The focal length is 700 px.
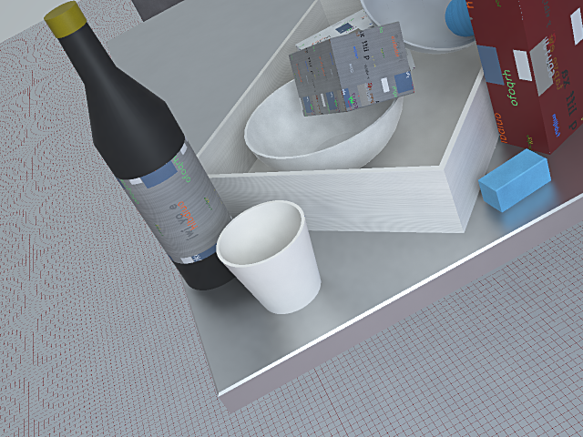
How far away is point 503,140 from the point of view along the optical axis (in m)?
0.712

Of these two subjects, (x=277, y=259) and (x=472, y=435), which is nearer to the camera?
(x=277, y=259)

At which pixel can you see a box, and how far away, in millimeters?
[352, 71], 676 millimeters

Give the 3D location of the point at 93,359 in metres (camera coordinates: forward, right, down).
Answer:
(1.836, -0.522, 0.371)

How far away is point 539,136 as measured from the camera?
0.667 meters

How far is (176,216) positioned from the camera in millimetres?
659

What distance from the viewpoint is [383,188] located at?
0.641 m

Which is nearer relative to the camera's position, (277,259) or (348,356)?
(277,259)

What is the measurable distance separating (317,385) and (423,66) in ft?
2.685

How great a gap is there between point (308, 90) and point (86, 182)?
204.5cm

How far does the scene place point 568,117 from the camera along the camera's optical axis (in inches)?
26.50

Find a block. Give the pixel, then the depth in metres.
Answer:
(515, 179), 0.627 metres

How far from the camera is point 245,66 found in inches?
43.65

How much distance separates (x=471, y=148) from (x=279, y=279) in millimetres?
218

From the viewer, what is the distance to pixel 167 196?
25.38 inches

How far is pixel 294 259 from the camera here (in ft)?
1.988

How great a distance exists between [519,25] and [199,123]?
534mm

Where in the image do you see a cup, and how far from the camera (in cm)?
(264,238), 67.3 cm

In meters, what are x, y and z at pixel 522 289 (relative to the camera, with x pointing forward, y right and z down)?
(1.475, 0.482, 0.147)

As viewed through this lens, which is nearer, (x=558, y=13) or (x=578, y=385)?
(x=558, y=13)

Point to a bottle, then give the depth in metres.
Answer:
[148, 155], 0.619 metres
